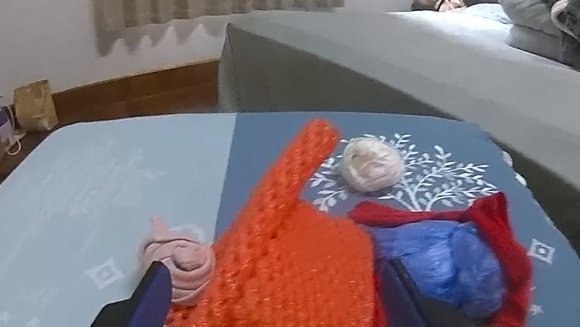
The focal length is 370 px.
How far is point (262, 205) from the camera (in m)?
0.189
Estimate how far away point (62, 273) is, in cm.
23.7
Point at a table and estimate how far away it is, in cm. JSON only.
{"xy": [82, 216], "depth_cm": 29.9}
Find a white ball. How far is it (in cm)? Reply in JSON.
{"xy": [370, 164], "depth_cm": 31.3}
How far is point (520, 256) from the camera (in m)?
0.178
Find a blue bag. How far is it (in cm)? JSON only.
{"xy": [445, 264], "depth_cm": 20.0}
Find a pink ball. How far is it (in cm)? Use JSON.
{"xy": [179, 258], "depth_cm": 18.7}
